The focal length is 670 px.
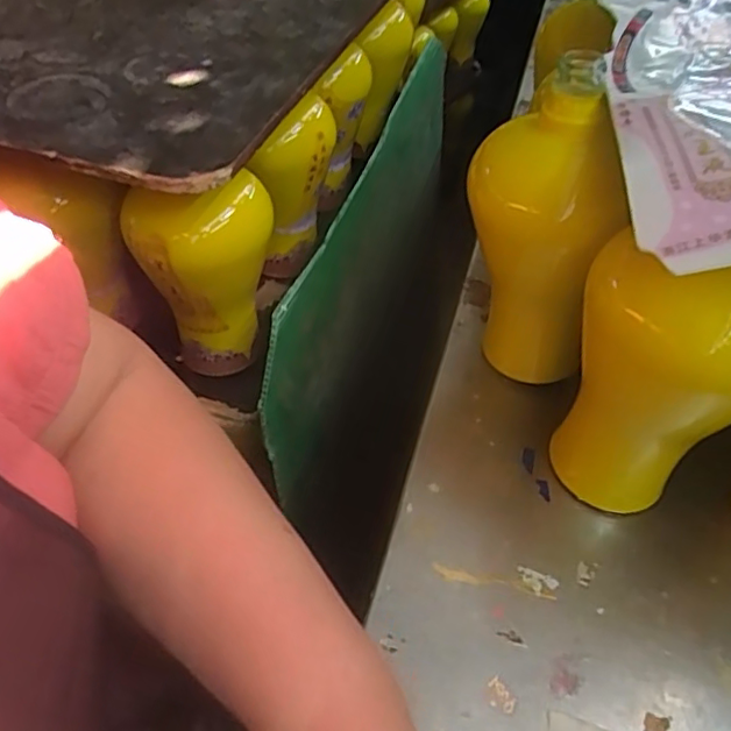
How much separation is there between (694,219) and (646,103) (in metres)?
0.09

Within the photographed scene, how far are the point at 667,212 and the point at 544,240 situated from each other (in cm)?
10.3

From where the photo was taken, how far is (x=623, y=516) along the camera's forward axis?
1.328 ft

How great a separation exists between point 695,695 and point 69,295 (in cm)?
35.0

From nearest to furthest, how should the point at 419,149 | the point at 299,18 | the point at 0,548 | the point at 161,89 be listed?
the point at 0,548 → the point at 161,89 → the point at 299,18 → the point at 419,149

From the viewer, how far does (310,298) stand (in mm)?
527

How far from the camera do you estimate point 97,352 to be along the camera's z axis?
0.32m

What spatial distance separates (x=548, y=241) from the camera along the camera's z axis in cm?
37.4

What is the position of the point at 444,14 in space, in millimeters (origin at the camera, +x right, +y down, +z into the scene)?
(131, -584, 1077)

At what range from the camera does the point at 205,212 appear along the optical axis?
442 millimetres

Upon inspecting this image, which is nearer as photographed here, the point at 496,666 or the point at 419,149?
the point at 496,666

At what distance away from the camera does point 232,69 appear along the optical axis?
460mm

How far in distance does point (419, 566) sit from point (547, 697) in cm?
8.7

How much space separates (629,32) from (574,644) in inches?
13.36

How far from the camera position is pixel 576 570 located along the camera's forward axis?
0.38 meters

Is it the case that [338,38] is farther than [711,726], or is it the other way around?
[338,38]

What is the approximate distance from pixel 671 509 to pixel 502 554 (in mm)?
112

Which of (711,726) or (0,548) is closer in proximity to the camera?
(0,548)

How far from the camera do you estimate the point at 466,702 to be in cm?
33.1

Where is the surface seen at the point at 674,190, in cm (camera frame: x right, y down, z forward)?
(13.0, -7.4, 27.8)

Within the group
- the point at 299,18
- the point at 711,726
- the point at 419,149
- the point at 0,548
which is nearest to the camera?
the point at 0,548

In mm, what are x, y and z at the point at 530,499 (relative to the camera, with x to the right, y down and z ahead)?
(100, 81, 411)

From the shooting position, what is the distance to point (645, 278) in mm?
323
